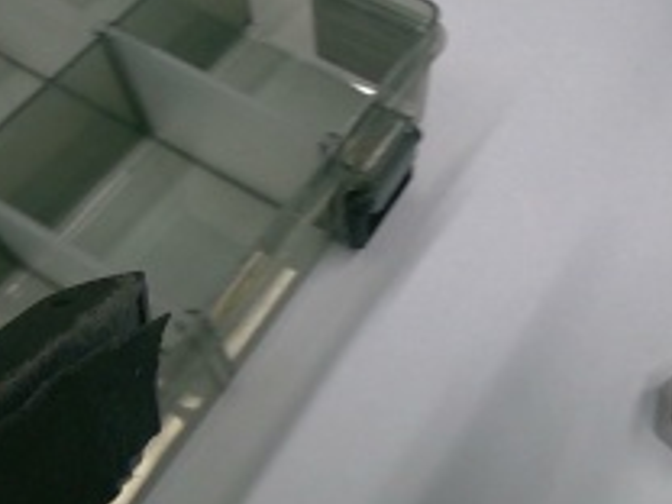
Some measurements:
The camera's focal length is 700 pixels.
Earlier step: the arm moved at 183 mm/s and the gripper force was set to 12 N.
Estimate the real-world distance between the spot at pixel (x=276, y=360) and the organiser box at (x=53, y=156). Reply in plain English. About 0.072 m, straight-line.
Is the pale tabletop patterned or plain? The tabletop looks plain, with only soft shadows across it.
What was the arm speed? 183 mm/s
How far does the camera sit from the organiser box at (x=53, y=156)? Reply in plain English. Roughly 0.178 m from the viewpoint.
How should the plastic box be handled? Gently, gripping a sturdy outer wall and keeping it level.
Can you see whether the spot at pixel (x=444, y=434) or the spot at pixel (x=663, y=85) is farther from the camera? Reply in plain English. It would be the spot at pixel (x=663, y=85).
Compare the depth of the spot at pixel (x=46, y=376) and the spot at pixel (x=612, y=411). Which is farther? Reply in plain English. the spot at pixel (x=612, y=411)
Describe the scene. A clear, smoky-tinted plastic box with divided compartments sits on a pale surface. A dark gripper finger reaches in at the lower left, and a small grey object is partly visible at the right edge. The image is somewhat blurry.
